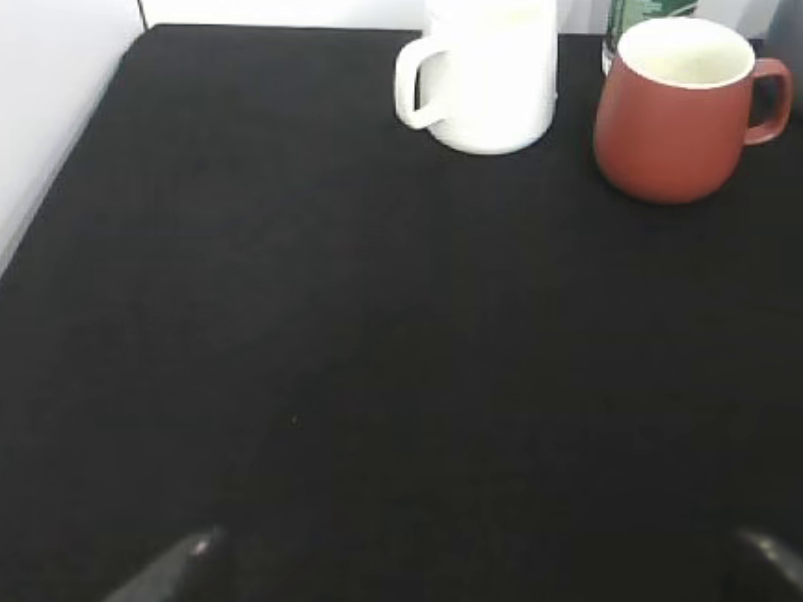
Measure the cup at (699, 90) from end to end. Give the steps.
Physical span: about 10.6 cm
Edges: (664, 204), (720, 27)
Span in pixels = sqrt((720 - 664)^2 + (204 - 27)^2) = 186 px
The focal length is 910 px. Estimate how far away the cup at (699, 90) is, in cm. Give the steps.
Distance = focal length * physical span / span in pixels = 910 * 10.6 / 186 = 51.9 cm
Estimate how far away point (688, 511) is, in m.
0.40
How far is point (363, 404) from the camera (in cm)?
43.8
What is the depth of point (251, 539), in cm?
38.8
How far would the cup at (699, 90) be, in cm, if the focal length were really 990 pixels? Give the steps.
Distance = focal length * physical span / span in pixels = 990 * 10.6 / 186 = 56.4 cm
